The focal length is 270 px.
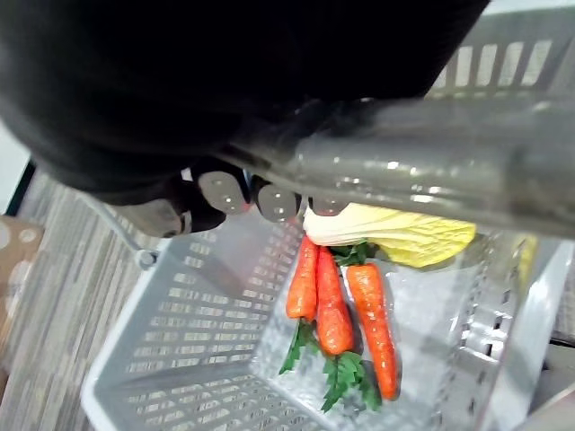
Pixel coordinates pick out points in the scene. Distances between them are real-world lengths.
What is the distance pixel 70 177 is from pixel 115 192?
0.033 ft

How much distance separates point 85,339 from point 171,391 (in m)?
0.838

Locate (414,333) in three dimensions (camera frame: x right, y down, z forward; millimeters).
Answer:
(150, 121, 304)

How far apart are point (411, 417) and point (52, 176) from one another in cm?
36.5

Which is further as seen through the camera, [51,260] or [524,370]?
[51,260]

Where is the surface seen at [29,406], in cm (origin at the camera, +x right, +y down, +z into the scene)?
(-84.4, 60.8, 88.2)

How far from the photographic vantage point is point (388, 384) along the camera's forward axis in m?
0.290

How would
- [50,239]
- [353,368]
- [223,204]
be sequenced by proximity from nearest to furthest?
[223,204], [353,368], [50,239]

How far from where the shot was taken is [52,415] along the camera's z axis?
32.29 inches

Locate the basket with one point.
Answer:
(199, 315)

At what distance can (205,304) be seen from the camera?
282 mm

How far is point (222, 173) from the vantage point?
0.080 metres

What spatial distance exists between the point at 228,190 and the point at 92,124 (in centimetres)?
4.0

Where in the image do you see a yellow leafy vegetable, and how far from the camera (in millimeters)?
[396, 237], 285 millimeters

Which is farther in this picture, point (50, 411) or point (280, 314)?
point (50, 411)

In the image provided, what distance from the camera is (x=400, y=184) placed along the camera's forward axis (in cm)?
5.2

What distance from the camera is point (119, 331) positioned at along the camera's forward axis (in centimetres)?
21.5

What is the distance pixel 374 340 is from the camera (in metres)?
0.306

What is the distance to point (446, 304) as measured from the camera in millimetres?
302
